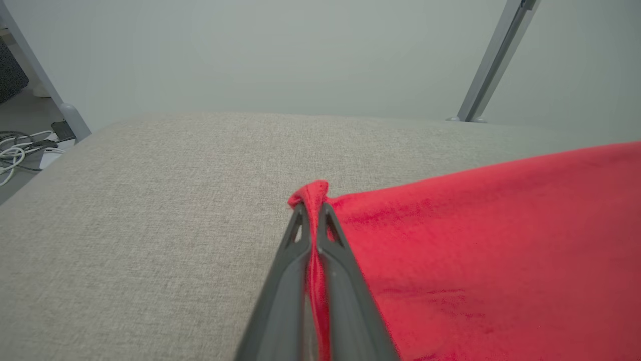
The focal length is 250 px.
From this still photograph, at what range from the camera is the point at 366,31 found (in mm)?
462

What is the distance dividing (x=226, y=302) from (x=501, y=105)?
27.84 inches

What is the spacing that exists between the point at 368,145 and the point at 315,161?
66 millimetres

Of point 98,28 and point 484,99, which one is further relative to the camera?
point 484,99

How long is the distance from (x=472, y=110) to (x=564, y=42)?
20.7cm

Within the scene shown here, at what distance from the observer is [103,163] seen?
9.09 inches

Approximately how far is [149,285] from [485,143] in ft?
1.100

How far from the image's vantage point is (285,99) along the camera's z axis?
55.0 cm

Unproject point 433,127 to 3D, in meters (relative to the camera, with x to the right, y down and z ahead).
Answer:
(0.144, -0.080, 0.312)

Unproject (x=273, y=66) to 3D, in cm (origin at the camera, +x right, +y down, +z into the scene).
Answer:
(-9.8, -25.2, 50.3)

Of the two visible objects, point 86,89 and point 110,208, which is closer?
point 110,208

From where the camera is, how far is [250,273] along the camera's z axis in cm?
14.6

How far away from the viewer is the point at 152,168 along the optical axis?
0.222 m

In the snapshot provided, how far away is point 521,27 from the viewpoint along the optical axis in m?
0.466

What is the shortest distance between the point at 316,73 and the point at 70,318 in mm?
516

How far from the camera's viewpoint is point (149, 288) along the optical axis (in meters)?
0.139

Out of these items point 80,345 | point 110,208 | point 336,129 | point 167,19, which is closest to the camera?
point 80,345

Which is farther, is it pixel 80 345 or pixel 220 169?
pixel 220 169

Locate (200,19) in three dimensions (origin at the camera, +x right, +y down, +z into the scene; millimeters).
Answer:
(-221, -312, 440)

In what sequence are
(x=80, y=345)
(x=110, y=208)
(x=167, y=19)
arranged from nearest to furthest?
(x=80, y=345), (x=110, y=208), (x=167, y=19)

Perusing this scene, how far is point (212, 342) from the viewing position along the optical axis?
120 mm

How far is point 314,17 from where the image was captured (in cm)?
44.5

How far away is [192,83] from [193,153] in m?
0.370
